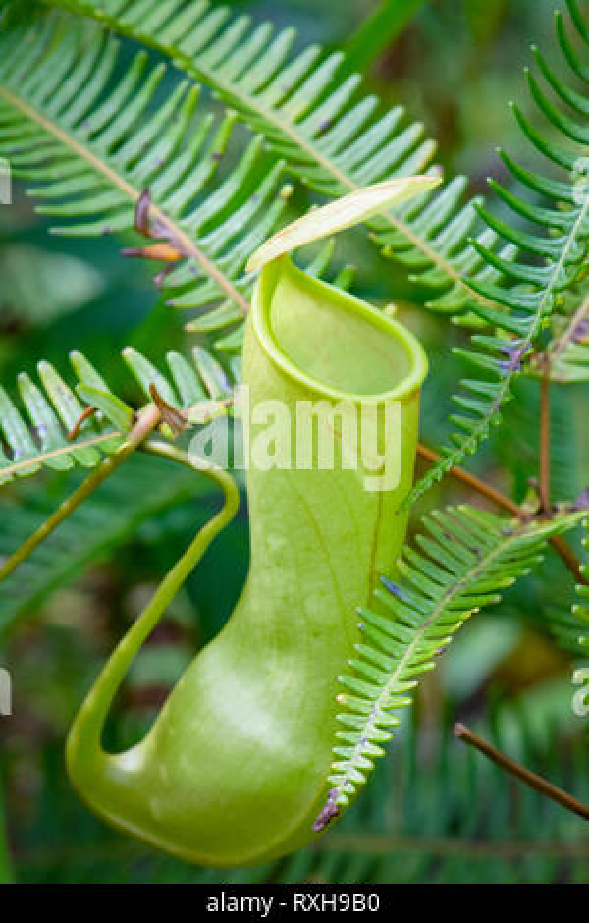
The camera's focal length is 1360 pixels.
- The green pitcher and the plant stem at column 544, row 438: which of them is farther from the lens? Use a full sentence.
- Between the green pitcher and the plant stem at column 544, row 438, the more distant from the lens is the plant stem.
- The spot at pixel column 387, row 454 and the spot at pixel column 234, row 299: which of them is farther from the lens? Use a full sentence.
- Between the spot at pixel column 387, row 454 and the spot at pixel column 234, row 299, the more distant from the lens is the spot at pixel column 234, row 299.
- What's the distance from my viewpoint to the pitcher mouth? Use a full sentence.
- The pitcher mouth appears at a camera distance of 286 millimeters.
- Compute the depth of the spot at pixel column 289, row 409 in camera coordinates. Use a full sentence.
- Measured from the camera, the spot at pixel column 289, row 409 is 260 millimeters away.
- What depth does the camera see the spot at pixel column 338, row 468 at? Use a full sentence.
- By my estimate, the spot at pixel column 338, row 468 is 261 millimeters from the camera.
- Find the distance between the spot at pixel column 234, row 299 and the pitcher mouth at column 340, row 350. Use a full sentence.
- Measured in 3D, the distance from the spot at pixel column 234, row 299 to the pitcher mouth at column 340, row 350 is 41 millimeters.
